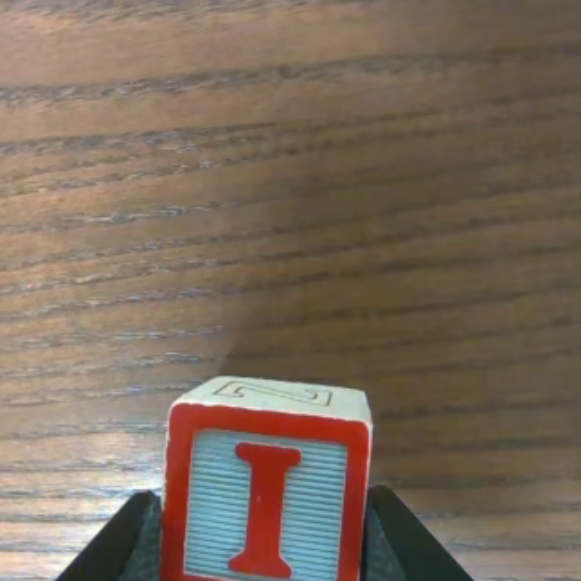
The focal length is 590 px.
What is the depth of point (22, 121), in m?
0.121
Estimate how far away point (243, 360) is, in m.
0.115
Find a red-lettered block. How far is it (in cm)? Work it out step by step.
Pixel: (267, 452)
Edges: (166, 486), (363, 505)
Span in the image = sqrt((363 - 166)**2 + (505 - 486)**2) = 198 px
True span ~ 2.8 cm
Distance from the camera = focal length * true span / span in the image = 590 * 2.8 / 198 = 8.3 cm
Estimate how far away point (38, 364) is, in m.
0.122
